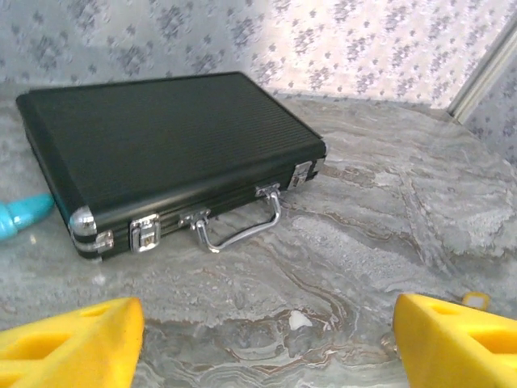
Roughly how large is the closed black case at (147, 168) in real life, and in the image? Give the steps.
Real span: about 29.9 cm
Edge pixels: (45, 178), (327, 153)
Span in pixels = sqrt((327 - 45)^2 + (178 - 153)^2) = 283 px
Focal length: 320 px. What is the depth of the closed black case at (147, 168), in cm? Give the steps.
Depth = focal length * real span / span in pixels = 320 * 29.9 / 283 = 33.8 cm
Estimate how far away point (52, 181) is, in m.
0.269
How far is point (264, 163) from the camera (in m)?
0.341
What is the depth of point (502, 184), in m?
0.568
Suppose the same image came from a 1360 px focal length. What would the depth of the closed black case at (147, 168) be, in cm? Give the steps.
Depth = focal length * real span / span in pixels = 1360 * 29.9 / 283 = 143.7 cm
